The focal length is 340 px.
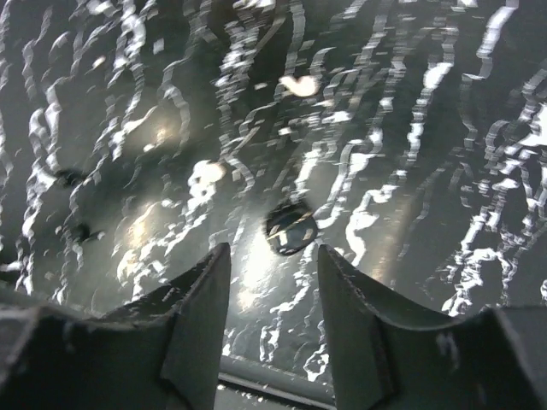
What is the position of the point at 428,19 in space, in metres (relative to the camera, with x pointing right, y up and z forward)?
(0.143, 0.178, 0.311)

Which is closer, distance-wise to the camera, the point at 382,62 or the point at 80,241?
the point at 382,62

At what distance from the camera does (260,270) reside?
36.1cm

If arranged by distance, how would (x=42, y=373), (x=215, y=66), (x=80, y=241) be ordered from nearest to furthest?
1. (x=42, y=373)
2. (x=215, y=66)
3. (x=80, y=241)

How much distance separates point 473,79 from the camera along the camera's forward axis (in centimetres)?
32.3

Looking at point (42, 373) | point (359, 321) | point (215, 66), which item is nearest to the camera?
point (42, 373)

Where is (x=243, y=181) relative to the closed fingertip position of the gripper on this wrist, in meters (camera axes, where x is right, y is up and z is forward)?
(-0.032, 0.047, 0.192)

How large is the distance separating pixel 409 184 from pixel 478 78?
0.121m

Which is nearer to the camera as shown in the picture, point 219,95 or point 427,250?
point 219,95

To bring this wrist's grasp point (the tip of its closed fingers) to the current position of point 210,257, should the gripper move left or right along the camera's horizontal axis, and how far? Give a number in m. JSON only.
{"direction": "left", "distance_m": 0.023}

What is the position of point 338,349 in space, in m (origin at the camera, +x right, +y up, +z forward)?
(0.019, -0.043, 0.102)

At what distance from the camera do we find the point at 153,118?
1.073 feet

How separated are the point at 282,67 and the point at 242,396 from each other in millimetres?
368

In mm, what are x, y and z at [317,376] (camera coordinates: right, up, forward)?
(48, -197, 390)

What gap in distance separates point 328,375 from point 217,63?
1.185 feet

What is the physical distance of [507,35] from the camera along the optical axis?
31.5 centimetres

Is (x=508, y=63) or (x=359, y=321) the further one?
(x=508, y=63)

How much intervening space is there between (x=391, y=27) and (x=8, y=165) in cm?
40.1

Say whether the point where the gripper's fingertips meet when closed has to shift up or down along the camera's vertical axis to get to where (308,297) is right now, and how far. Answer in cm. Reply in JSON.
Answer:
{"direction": "down", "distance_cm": 7.9}

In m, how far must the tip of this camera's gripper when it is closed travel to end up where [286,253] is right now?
0.189

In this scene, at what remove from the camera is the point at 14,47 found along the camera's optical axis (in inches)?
12.28

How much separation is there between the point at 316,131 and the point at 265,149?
5.4 centimetres

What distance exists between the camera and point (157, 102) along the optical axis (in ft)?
1.063

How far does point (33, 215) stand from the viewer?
346 millimetres

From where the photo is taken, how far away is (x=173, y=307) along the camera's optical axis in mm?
81

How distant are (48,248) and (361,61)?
0.375m

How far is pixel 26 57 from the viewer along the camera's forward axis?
0.314 m
